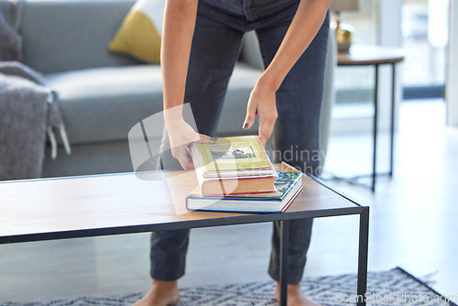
Grasp planning: width of the stack of books?
Answer: About 0.9 ft across.
What depth does the camera see the table leg at <375, 128> at?
Answer: The depth is 12.6 ft.
I'd like the distance from the camera to the stack of books.
Answer: Close to 6.9 ft.
Give me the longest visible dimension of the table leg at <375, 128>.
Answer: Around 1.9 ft, longest side.
